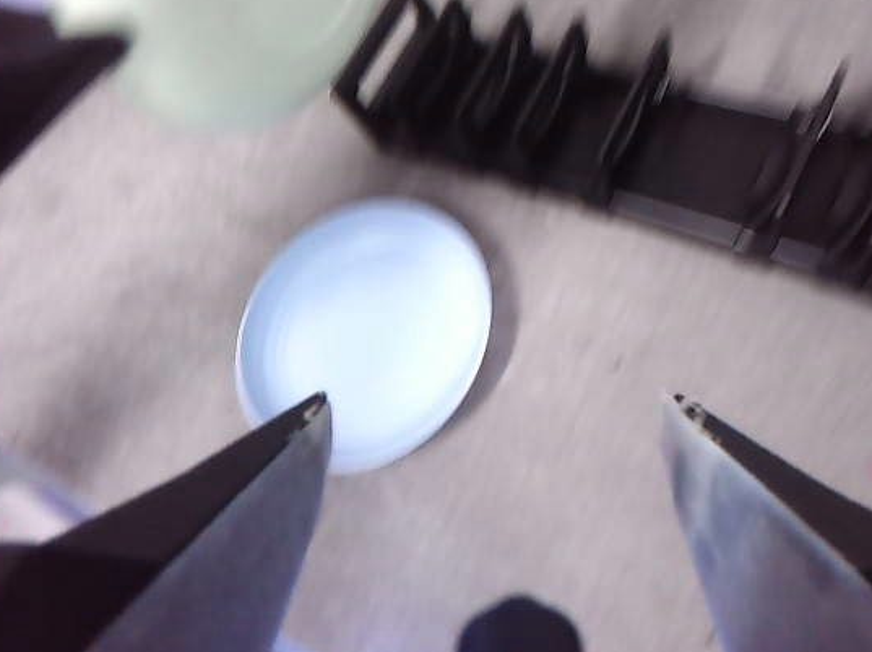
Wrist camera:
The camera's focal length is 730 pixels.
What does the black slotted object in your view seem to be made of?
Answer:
Black plastic, by the look of it
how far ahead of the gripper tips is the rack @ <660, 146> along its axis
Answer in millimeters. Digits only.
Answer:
410
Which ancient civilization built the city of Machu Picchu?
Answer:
The Inca
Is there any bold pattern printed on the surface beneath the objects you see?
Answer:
No, the surface looks plain, with only a faint, slightly mottled texture.
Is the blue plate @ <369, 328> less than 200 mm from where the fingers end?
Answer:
no
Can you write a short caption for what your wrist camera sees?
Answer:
A gripper hovers open over a pale blue dish beside a black rack on a light surface.
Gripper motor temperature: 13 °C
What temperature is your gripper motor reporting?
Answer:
13 °C
